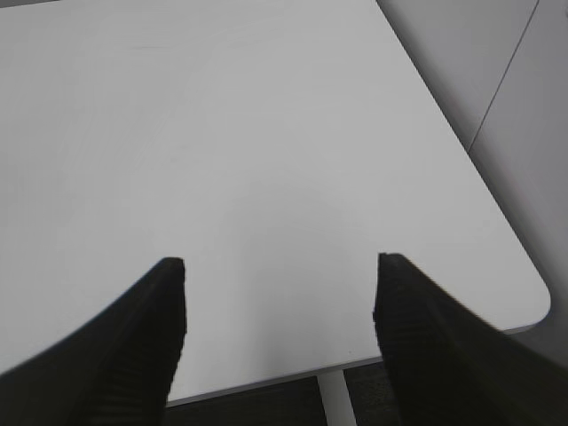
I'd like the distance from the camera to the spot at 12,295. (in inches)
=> about 14.9 inches
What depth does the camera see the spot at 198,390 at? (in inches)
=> about 12.9 inches
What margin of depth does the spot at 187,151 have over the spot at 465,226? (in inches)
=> about 3.0 inches
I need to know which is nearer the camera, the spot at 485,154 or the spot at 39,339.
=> the spot at 39,339
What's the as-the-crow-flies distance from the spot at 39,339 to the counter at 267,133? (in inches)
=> about 11.6 inches
